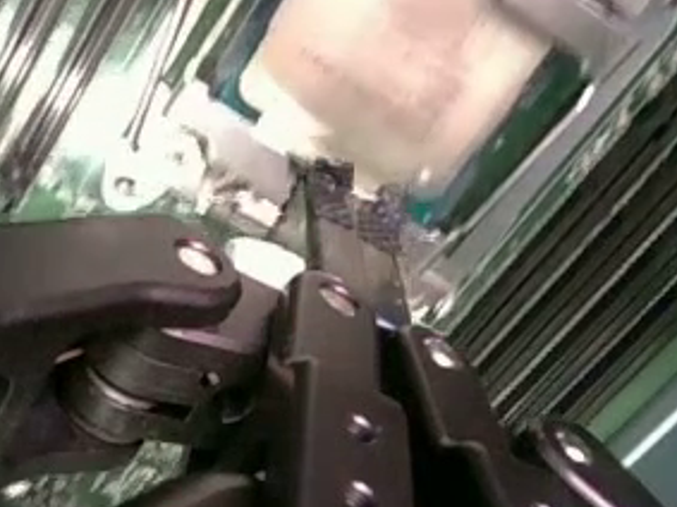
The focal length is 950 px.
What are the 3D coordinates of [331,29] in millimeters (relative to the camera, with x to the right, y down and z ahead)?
(-1, -38, 164)

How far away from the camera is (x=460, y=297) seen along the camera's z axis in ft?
0.64

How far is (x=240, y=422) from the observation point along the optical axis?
112mm

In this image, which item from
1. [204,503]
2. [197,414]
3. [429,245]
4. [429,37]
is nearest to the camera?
[204,503]

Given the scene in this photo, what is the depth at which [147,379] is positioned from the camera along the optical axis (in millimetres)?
109

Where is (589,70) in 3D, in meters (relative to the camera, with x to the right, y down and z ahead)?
(0.043, -0.031, 0.169)

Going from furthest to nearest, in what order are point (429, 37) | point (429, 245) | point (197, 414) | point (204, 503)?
point (429, 245)
point (429, 37)
point (197, 414)
point (204, 503)

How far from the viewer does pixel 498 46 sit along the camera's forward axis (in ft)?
0.55

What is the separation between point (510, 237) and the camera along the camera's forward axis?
188 mm

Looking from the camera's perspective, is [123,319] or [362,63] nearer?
[123,319]

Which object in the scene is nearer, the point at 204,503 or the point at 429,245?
the point at 204,503

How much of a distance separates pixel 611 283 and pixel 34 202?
0.12 m

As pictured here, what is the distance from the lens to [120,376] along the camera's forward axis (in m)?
0.11

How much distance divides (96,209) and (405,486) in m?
0.11

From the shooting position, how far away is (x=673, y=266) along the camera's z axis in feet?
0.63

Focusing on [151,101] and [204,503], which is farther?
[151,101]

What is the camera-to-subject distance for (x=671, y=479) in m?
0.20

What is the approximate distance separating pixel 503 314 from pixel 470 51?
56 millimetres

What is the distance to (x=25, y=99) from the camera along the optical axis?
6.73 inches

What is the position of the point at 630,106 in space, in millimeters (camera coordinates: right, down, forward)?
(53, -27, 179)

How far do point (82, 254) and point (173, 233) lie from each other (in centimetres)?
1.7

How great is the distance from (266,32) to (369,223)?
39 mm

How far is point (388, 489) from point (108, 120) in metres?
0.11
